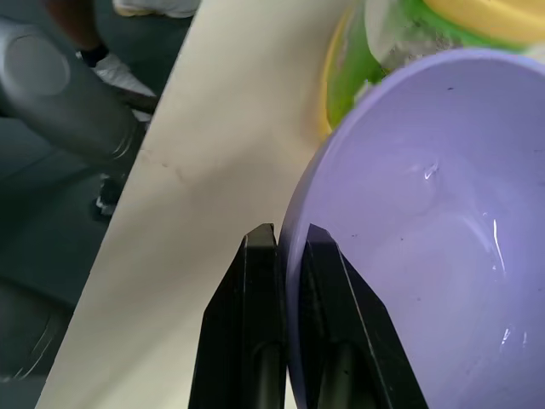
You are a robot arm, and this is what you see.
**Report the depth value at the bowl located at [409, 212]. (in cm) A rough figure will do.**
13 centimetres.

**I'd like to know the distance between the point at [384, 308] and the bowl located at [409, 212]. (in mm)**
75 millimetres.

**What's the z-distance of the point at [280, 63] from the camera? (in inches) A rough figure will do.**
11 inches.

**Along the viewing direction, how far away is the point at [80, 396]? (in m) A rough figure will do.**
0.19 metres.

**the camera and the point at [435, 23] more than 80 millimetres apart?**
Yes.

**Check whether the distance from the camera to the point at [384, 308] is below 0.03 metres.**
No.

